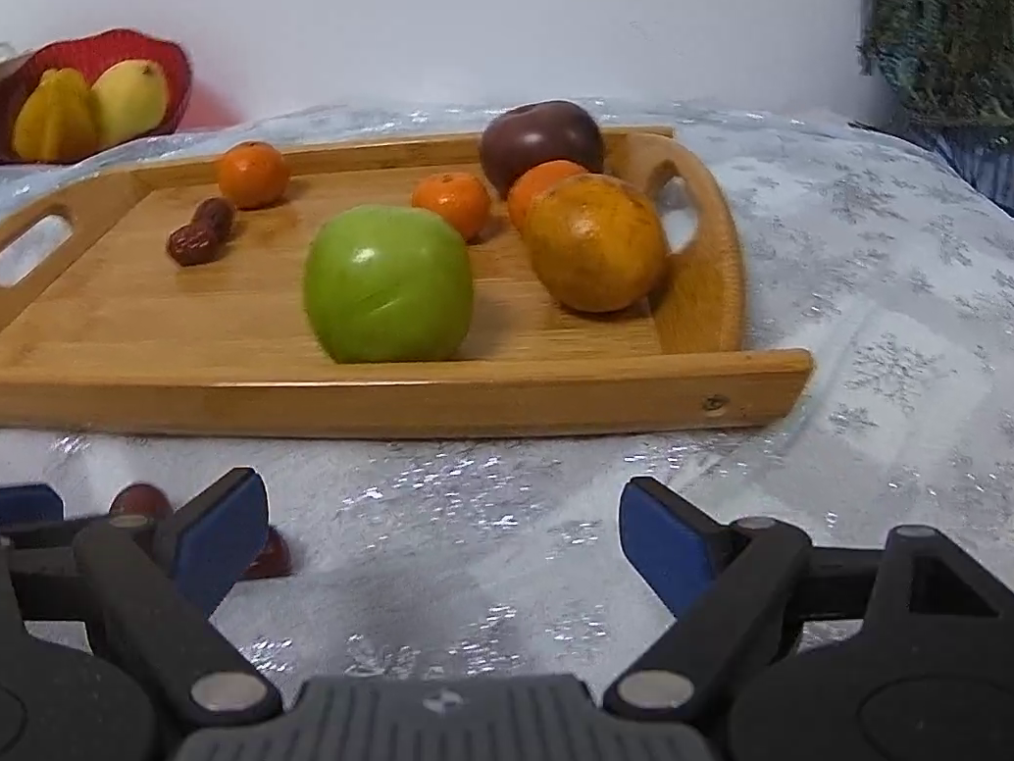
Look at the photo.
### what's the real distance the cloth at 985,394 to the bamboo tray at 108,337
362 mm.

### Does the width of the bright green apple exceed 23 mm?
Yes.

